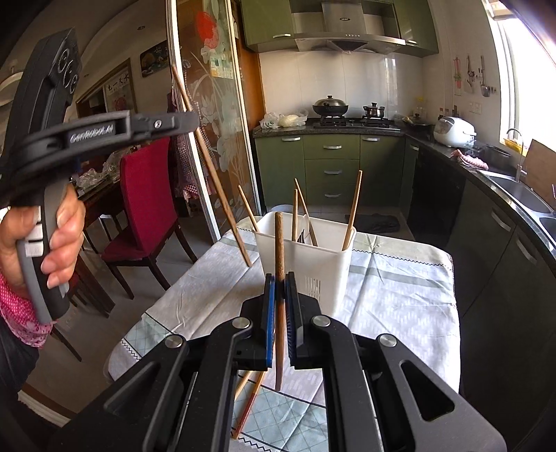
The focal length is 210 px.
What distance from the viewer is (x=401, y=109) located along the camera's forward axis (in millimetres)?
1683

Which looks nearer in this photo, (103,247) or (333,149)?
(333,149)

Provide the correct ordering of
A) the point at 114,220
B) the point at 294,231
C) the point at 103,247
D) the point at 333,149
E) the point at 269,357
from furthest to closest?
the point at 103,247 → the point at 114,220 → the point at 333,149 → the point at 294,231 → the point at 269,357

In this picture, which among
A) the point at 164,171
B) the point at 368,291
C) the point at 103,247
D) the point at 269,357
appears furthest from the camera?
the point at 103,247

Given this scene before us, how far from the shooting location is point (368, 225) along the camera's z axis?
172.5cm

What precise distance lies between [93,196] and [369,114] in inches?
94.32

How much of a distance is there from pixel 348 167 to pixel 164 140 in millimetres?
1404

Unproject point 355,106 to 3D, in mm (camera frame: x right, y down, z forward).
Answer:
(798, -1240, 1797)

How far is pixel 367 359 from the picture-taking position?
0.064 metres

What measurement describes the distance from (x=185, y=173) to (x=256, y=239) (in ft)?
3.691

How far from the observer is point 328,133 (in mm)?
1550

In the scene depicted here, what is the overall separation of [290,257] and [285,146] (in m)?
1.561

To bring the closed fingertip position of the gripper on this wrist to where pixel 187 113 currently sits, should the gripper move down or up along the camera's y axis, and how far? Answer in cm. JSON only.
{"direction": "up", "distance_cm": 13.1}

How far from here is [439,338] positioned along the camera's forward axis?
0.828 feet

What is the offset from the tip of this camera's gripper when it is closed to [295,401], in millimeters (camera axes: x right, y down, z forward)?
(26, 206, 100)

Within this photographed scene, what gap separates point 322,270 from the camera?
0.283m

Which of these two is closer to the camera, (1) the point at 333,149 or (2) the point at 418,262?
(2) the point at 418,262

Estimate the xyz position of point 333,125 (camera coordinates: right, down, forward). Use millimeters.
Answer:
(484, -886, 1625)

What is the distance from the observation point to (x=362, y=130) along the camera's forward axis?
147.5 cm

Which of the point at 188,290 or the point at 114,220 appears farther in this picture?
the point at 114,220

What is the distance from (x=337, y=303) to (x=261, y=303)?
0.260m

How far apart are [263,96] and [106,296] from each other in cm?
233.1

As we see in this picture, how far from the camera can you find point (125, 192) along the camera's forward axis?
0.813 metres

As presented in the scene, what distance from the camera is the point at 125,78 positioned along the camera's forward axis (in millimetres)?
1887

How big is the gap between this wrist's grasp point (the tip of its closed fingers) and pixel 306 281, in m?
0.194

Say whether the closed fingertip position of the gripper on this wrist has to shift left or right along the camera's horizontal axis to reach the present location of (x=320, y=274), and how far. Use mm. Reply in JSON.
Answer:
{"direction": "right", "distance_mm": 61}

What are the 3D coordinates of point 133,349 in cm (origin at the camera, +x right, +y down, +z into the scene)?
(-28.1, 23.6, 30.4)
